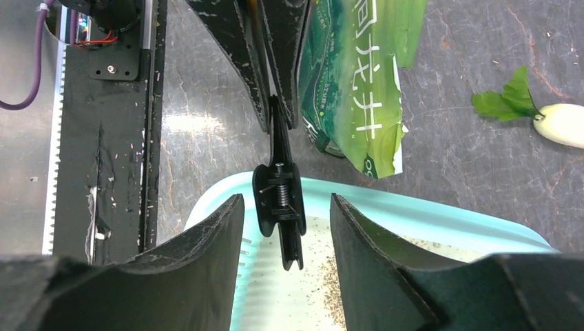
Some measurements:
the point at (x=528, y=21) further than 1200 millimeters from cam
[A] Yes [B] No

B

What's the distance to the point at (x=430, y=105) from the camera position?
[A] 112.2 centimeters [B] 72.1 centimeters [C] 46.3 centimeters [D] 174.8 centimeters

C

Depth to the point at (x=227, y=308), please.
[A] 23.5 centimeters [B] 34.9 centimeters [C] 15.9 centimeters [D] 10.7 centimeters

D

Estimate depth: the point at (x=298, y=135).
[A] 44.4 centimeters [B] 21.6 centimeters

A

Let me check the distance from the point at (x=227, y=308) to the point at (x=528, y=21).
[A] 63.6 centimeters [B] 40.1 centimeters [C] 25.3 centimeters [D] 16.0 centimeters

A

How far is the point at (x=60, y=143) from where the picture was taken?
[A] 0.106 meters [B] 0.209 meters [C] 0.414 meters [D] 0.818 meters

C

